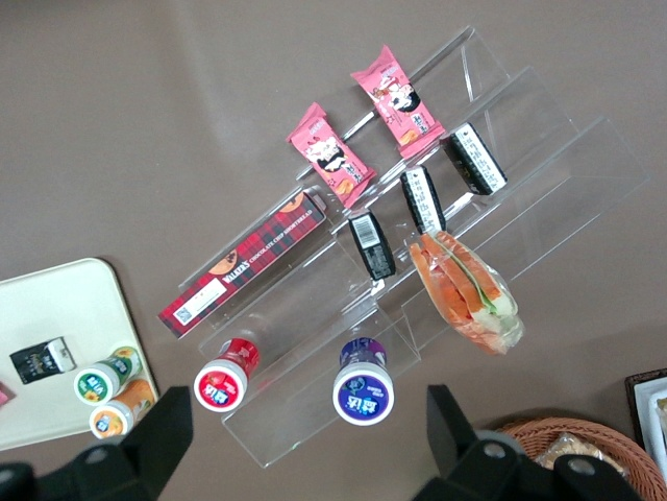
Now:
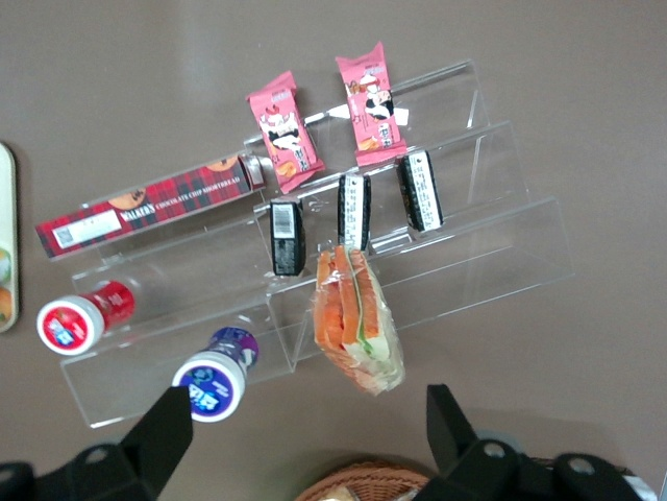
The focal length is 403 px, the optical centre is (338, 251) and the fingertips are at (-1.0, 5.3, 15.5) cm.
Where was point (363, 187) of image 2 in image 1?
[424, 175]
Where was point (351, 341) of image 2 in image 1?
[478, 308]
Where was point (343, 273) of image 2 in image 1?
[440, 256]
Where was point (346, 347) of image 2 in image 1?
[474, 315]
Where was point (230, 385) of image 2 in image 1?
[383, 385]
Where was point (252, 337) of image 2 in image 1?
[375, 341]
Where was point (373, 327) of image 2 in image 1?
[493, 289]
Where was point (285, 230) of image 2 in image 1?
[370, 238]
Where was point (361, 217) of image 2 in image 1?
[432, 202]
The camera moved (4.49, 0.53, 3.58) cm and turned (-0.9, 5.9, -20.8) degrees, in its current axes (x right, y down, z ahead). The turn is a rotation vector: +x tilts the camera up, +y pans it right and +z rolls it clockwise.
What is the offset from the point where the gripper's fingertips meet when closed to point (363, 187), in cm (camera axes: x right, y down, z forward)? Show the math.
Match in image 1: (424, 175)
Lens distortion: small
Corrected for the turn = (424, 175) rotated by (0.9, -5.9, 20.8) degrees = (404, 198)
Parallax in x = 404 - 363 = 41 px
Pixels from centre = 404 - 338 = 66 px
Depth = (focal length · move right - pixels from centre · move ahead) / parallax = (403 · 4.49 - 66 · 3.58) / 41 = (1809.47 - 236.28) / 41 = 1573.19 / 41 = 38.4 cm
Right of the camera = (x - centre x) · depth / focal length = (363 - 338) · 38.4 / 403 = 2.4 cm
Down from the camera = (y - centre y) · depth / focal length = (187 - 251) · 38.4 / 403 = -6.1 cm
Offset = (right, down, depth) - fingertips = (2.4, -6.1, 38.4) - (-1.0, 5.3, 15.5) = (3.4, -11.4, 22.9) cm
Would closing now pinch that exact spot? no
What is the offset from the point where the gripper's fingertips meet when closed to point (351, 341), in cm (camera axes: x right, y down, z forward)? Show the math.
Match in image 1: (478, 308)
Lens distortion: small
Corrected for the turn = (478, 308) rotated by (0.9, -5.9, 20.8) degrees = (406, 338)
Parallax in x = 406 - 351 = 55 px
Pixels from centre = 406 - 338 = 68 px
Depth = (focal length · move right - pixels from centre · move ahead) / parallax = (403 · 4.49 - 68 · 3.58) / 55 = (1809.47 - 243.44) / 55 = 1566.03 / 55 = 28.5 cm
Right of the camera = (x - centre x) · depth / focal length = (351 - 338) · 28.5 / 403 = 0.9 cm
Down from the camera = (y - centre y) · depth / focal length = (341 - 251) · 28.5 / 403 = 6.4 cm
Offset = (right, down, depth) - fingertips = (0.9, 6.4, 28.5) - (-1.0, 5.3, 15.5) = (1.9, 1.1, 13.0) cm
Would closing now pinch that exact spot? no
